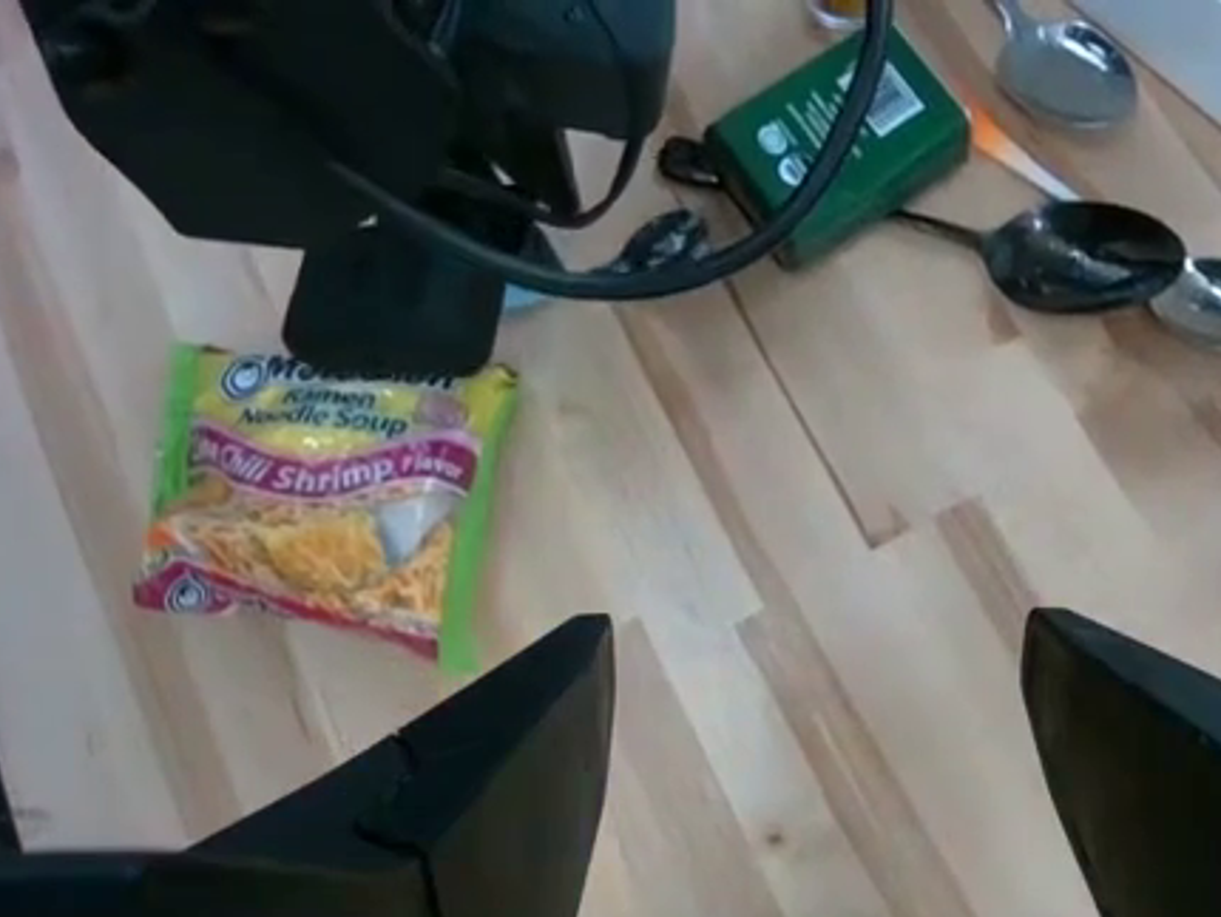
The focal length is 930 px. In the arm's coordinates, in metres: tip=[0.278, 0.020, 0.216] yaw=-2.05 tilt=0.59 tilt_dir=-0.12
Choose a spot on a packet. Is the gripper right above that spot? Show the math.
Packet: at (322, 469)
Going straight down, the gripper lands at: (929, 677)
Offset right in the picture ≈ -0.207 m
Offset up in the picture ≈ 0.071 m
Picture right, in the arm's axes = (cos(yaw), sin(yaw)) = (cos(-2.05), sin(-2.05)) = (-0.461, -0.887)
Picture up, in the arm's axes = (-sin(yaw), cos(yaw)) = (0.887, -0.461)
Move = offset right × picture right + offset up × picture up = -0.207 × (-0.461, -0.887) + 0.071 × (0.887, -0.461) = (0.158, 0.151) m
Goal = tip + move = (0.278, 0.020) + (0.158, 0.151) = (0.436, 0.171) m
Length of the move = √(0.158² + 0.151²) = 0.219 m
Lined up (within 0.02 m)? 0.219 ≥ 0.02, so no
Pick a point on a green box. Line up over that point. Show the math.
Green box: at (765, 140)
Going straight down, the gripper lands at: (929, 677)
Offset right in the picture ≈ -0.050 m
Offset up in the picture ≈ 0.192 m
Picture right, in the arm's axes = (cos(yaw), sin(yaw)) = (cos(-2.05), sin(-2.05)) = (-0.461, -0.887)
Picture up, in the arm's axes = (-sin(yaw), cos(yaw)) = (0.887, -0.461)
Move = offset right × picture right + offset up × picture up = -0.050 × (-0.461, -0.887) + 0.192 × (0.887, -0.461) = (0.193, -0.044) m
Goal = tip + move = (0.278, 0.020) + (0.193, -0.044) = (0.471, -0.024) m
Length of the move = √(0.193² + (-0.044)²) = 0.198 m
Already lined up (within 0.02 m)? 0.198 ≥ 0.02, so no
